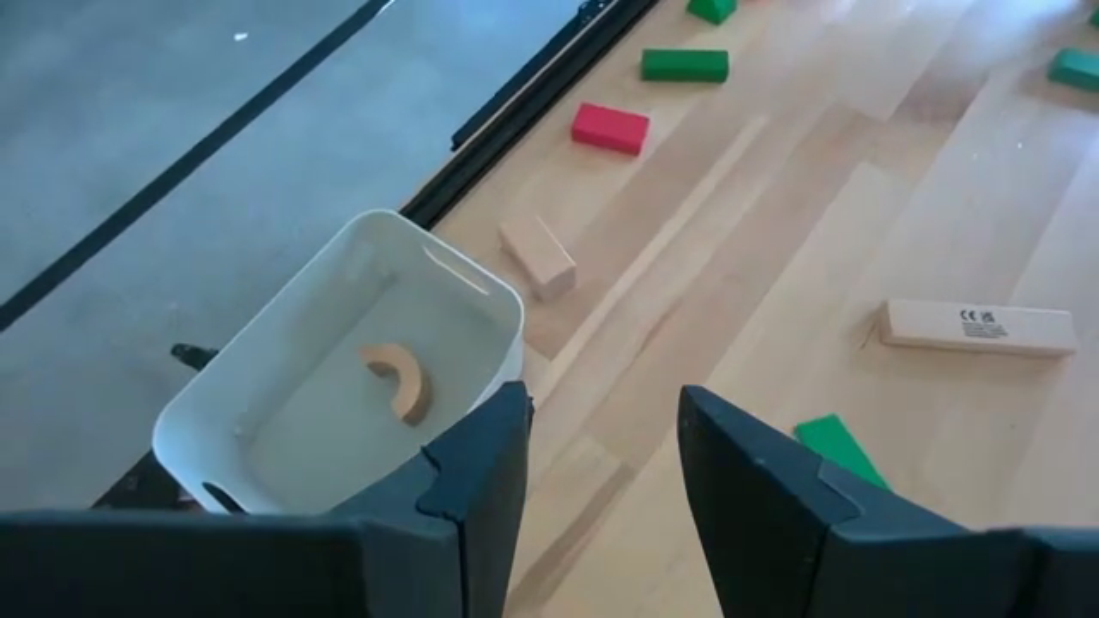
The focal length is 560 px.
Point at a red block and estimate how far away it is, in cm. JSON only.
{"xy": [608, 127], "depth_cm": 46.7}
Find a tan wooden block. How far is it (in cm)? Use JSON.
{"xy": [921, 323], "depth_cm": 38.4}
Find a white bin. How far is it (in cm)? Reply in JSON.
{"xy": [280, 430], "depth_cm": 38.7}
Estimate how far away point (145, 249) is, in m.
1.447
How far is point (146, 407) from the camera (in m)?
1.263
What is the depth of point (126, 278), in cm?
141.2
